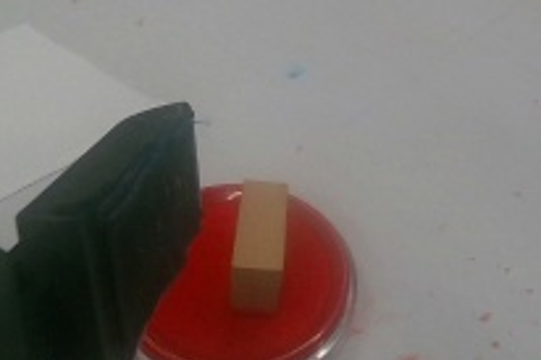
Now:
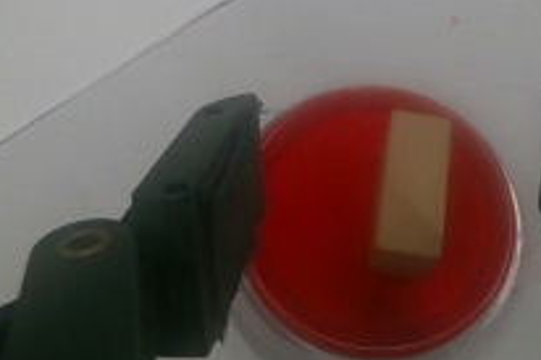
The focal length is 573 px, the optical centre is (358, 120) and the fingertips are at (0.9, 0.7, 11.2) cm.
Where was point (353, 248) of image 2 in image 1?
[217, 296]
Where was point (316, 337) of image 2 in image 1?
out of view
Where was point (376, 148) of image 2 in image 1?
[233, 217]
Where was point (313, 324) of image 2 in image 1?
[188, 356]
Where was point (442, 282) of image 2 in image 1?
[292, 316]
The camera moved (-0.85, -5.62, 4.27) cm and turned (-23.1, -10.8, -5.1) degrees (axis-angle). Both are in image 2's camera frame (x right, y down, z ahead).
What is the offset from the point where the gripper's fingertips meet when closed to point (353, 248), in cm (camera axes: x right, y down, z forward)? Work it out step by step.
Match in image 1: (217, 296)
Lens distortion: small
With the camera's turn undone = (217, 296) rotated by (23.1, 10.8, 5.1) degrees = (328, 50)
Parallax in y = 50 − 248 = -198 px
Pixels from centre = 50 − 120 = -70 px
Depth = (focal length × move down − pixels from centre × move ahead) ÷ parallax = (573 × (-5.62) − (-70) × 4.27) ÷ (-198) = (-3220.26 − (-298.9)) ÷ (-198) = -2921.36 ÷ (-198) = 14.8 cm
Right of the camera = (x − centre x) × depth ÷ focal length = (353 − 358) × 14.8 ÷ 573 = -0.1 cm
Down from the camera = (y − centre y) × depth ÷ focal length = (248 − 120) × 14.8 ÷ 573 = 3.3 cm
Offset = (right, down, depth) − fingertips = (-0.1, 3.3, 14.8) − (0.9, 0.7, 11.2) = (-1.0, 2.6, 3.6) cm
Would the fingertips close on that exact spot? no
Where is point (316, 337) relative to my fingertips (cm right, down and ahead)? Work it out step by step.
Match in image 1: out of view, so can't triangulate
Depth ≈ 13.8 cm
Right of the camera = (x − centre x) × depth ÷ focal length = (316 − 358) × 13.8 ÷ 573 = -1.0 cm
Down from the camera = (y − centre y) × depth ÷ focal length = (337 − 120) × 13.8 ÷ 573 = 5.2 cm
Offset = (right, down, depth) − fingertips = (-1.0, 5.2, 13.8) − (0.9, 0.7, 11.2) = (-1.9, 4.5, 2.6) cm
Would the fingertips close on that exact spot? no
